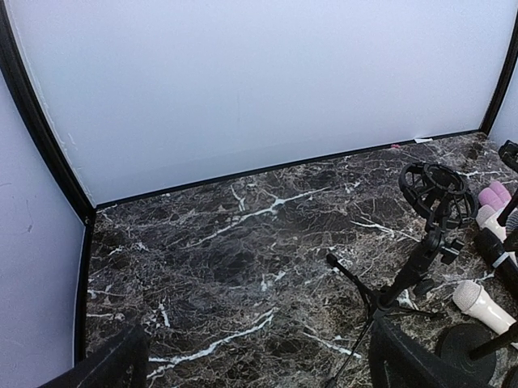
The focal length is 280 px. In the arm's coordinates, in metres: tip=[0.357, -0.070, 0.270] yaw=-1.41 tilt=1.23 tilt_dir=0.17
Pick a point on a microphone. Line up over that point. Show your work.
Microphone: pixel (475, 303)
Going straight down, the gripper lands: below the image
Offset right in the image ≈ 0.305 m
Offset up in the image ≈ 0.070 m
Image right, in the arm's axes = (cos(yaw), sin(yaw)) = (cos(-1.41), sin(-1.41)) = (0.160, -0.987)
Image up, in the arm's axes = (-sin(yaw), cos(yaw)) = (0.987, 0.160)
Move = offset right × image right + offset up × image up = 0.305 × (0.160, -0.987) + 0.070 × (0.987, 0.160) = (0.118, -0.290) m
Goal = tip + move = (0.357, -0.070) + (0.118, -0.290) = (0.475, -0.360) m
Length of the move = √(0.118² + (-0.290)²) = 0.313 m
Lined up before moving (within 0.02 m)? 0.313 ≥ 0.02, so no
